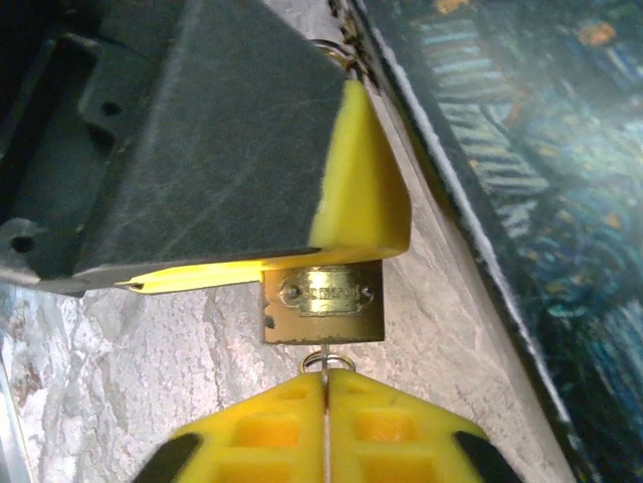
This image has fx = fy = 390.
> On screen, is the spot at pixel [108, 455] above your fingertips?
no
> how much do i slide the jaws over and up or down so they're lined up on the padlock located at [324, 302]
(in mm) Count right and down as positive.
-1, -28
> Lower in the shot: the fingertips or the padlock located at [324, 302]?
the fingertips
